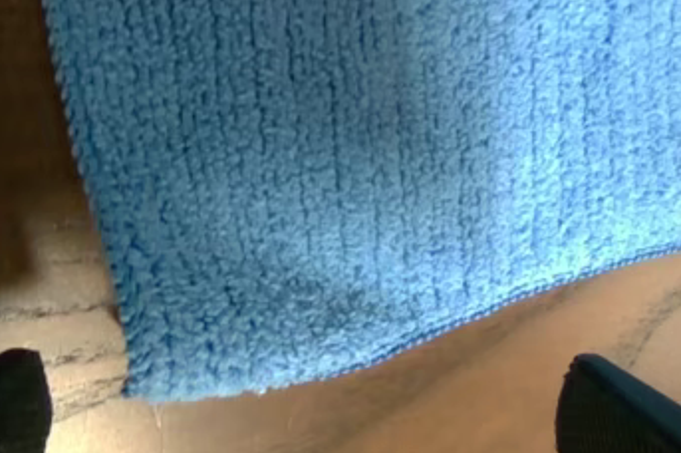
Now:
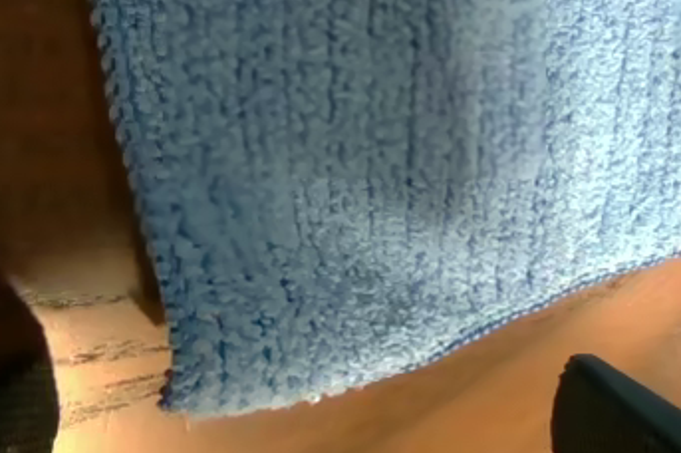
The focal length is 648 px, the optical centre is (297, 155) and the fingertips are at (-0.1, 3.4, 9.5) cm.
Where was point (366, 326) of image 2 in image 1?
[304, 328]
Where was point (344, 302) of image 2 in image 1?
[283, 307]
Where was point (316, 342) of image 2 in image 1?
[255, 338]
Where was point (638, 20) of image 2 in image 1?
[542, 56]
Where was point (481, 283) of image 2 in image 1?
[419, 292]
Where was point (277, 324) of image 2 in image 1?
[218, 322]
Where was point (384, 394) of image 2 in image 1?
[338, 396]
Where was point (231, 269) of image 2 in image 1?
[177, 275]
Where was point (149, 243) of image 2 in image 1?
[106, 254]
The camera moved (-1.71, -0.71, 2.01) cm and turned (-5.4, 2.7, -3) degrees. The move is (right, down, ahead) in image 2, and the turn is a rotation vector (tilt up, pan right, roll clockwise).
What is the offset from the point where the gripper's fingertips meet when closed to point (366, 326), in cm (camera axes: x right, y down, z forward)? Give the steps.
Same point in image 1: (304, 328)
Lens distortion: small
Corrected for the turn = (304, 328) rotated by (5.4, -2.7, 3) degrees = (266, 263)
Parallax in x = 266 − 366 = -100 px
Pixels from centre = 266 − 297 = -31 px
Depth = (focal length × move right − pixels from centre × move ahead) ÷ parallax = (648 × (-1.71) − (-31) × 2.01) ÷ (-100) = (-1108.08 − (-62.31)) ÷ (-100) = -1045.77 ÷ (-100) = 10.5 cm
Right of the camera = (x − centre x) × depth ÷ focal length = (366 − 297) × 10.5 ÷ 648 = 1.1 cm
Down from the camera = (y − centre y) × depth ÷ focal length = (326 − 155) × 10.5 ÷ 648 = 2.8 cm
From the fingertips = (right, down, depth) − fingertips = (1.1, 2.8, 10.5) − (-0.1, 3.4, 9.5) = (1.2, -0.6, 1.0) cm
Between the fingers? maybe
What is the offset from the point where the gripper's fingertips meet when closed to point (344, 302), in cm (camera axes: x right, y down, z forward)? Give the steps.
Same point in image 1: (283, 307)
Lens distortion: small
Corrected for the turn = (283, 307) rotated by (5.4, -2.7, 3) degrees = (247, 242)
Parallax in x = 247 − 344 = -97 px
Pixels from centre = 247 − 297 = -50 px
Depth = (focal length × move right − pixels from centre × move ahead) ÷ parallax = (648 × (-1.71) − (-50) × 2.01) ÷ (-97) = (-1108.08 − (-100.5)) ÷ (-97) = -1007.58 ÷ (-97) = 10.4 cm
Right of the camera = (x − centre x) × depth ÷ focal length = (344 − 297) × 10.4 ÷ 648 = 0.8 cm
Down from the camera = (y − centre y) × depth ÷ focal length = (302 − 155) × 10.4 ÷ 648 = 2.4 cm
From the fingertips = (right, down, depth) − fingertips = (0.8, 2.4, 10.4) − (-0.1, 3.4, 9.5) = (0.9, -1.0, 0.9) cm
Between the fingers? maybe
